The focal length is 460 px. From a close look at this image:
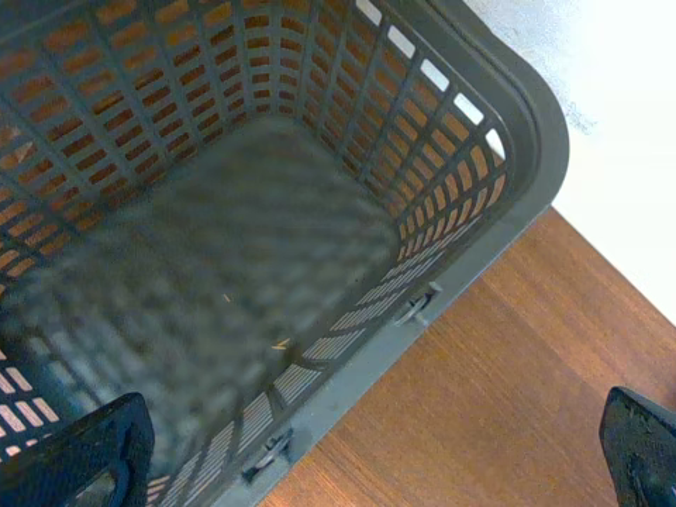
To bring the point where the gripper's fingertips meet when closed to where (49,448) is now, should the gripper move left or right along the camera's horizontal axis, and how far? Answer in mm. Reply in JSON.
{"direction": "left", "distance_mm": 53}

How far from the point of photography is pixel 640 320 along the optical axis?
0.554 m

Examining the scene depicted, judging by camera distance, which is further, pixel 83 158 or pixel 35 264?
pixel 35 264

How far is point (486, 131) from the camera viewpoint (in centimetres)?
31.4

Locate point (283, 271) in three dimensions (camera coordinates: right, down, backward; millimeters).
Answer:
(-55, 18, -484)

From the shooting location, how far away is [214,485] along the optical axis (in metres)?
0.205

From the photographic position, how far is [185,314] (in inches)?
18.22

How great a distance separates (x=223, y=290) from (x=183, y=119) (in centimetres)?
16.8

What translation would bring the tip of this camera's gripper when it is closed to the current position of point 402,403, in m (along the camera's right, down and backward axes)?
(0.063, 0.130, -0.400)

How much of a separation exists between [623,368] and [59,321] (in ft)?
2.041

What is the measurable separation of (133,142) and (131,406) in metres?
0.372

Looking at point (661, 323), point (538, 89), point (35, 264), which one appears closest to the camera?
point (538, 89)

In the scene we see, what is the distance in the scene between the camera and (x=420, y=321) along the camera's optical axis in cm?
23.1

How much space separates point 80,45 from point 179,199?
0.641ft

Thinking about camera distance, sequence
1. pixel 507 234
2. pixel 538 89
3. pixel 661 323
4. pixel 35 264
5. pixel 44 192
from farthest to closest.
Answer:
pixel 661 323 > pixel 35 264 > pixel 44 192 > pixel 538 89 > pixel 507 234

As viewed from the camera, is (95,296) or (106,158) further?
(95,296)

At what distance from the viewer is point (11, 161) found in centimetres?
34.7

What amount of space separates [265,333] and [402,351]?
0.858 feet

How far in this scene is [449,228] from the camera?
1.176 feet

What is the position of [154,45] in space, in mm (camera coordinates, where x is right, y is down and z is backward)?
(-135, -154, -352)

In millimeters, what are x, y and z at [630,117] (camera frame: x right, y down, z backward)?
(288, -134, -423)

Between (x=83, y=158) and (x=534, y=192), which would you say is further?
(x=83, y=158)

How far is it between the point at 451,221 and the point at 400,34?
14.8 cm

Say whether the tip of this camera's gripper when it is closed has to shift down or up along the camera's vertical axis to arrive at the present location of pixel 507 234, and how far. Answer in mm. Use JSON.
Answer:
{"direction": "up", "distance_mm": 44}

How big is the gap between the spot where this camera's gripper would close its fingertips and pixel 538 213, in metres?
0.199

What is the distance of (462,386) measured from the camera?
50.7 cm

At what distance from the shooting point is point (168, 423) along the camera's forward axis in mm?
437
